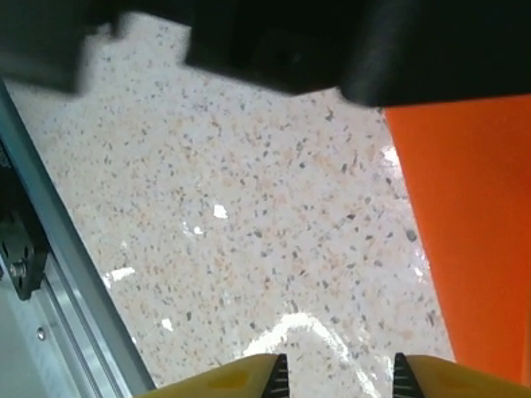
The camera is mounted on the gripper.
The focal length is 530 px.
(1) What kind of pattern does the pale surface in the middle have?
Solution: It has a speckled pattern of small grey and tan flecks.
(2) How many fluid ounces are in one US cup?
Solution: 8 fluid ounces
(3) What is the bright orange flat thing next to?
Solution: It is next to the pale speckled surface, on its right side.
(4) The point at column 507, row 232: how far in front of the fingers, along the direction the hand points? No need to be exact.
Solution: around 2 inches
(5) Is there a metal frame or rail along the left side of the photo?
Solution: Yes, a metal rail runs along the left side.
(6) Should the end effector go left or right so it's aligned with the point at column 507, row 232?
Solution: right
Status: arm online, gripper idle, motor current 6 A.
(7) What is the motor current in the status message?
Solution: 6 A
